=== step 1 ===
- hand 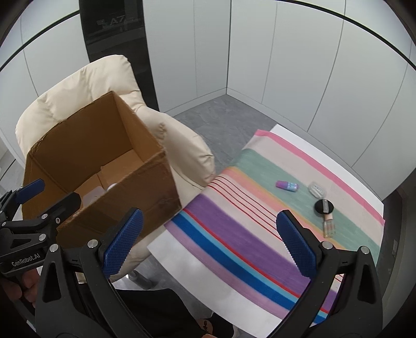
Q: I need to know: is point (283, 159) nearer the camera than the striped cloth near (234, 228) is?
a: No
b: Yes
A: a
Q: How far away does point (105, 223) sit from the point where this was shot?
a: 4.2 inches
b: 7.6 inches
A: b
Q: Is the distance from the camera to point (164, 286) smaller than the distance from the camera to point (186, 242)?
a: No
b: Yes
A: a
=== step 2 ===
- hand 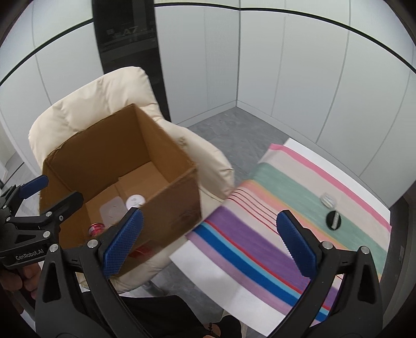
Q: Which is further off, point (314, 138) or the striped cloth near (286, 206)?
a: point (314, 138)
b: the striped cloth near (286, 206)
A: a
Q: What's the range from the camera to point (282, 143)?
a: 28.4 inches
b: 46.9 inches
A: b
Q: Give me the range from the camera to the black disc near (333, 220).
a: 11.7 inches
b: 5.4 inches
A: a
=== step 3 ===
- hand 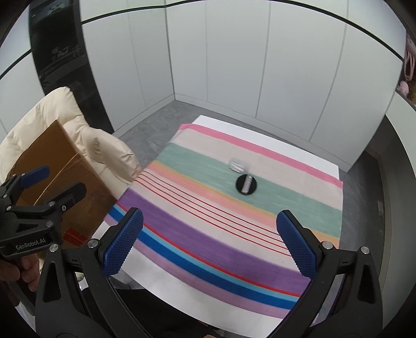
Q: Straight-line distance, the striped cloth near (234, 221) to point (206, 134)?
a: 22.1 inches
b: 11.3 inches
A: b
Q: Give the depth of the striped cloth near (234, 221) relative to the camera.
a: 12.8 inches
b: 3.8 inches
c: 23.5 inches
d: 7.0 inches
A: a
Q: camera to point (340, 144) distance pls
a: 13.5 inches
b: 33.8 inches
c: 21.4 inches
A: b
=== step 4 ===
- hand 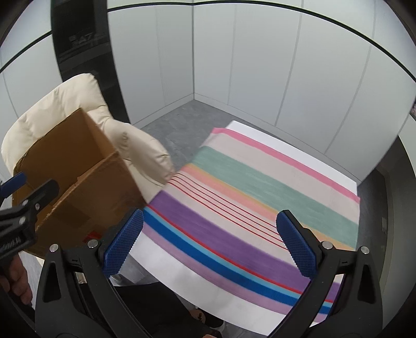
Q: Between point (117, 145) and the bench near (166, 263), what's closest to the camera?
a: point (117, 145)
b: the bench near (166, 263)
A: b
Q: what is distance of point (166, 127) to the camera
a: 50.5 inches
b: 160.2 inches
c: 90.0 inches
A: a
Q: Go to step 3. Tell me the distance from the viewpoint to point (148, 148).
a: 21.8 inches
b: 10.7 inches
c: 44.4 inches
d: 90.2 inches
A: c
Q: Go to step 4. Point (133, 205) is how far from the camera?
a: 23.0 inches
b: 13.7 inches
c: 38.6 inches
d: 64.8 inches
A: b
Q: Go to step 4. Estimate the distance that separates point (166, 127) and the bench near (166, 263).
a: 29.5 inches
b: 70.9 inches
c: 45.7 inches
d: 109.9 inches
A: c
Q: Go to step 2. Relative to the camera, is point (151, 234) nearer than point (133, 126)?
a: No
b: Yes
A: b
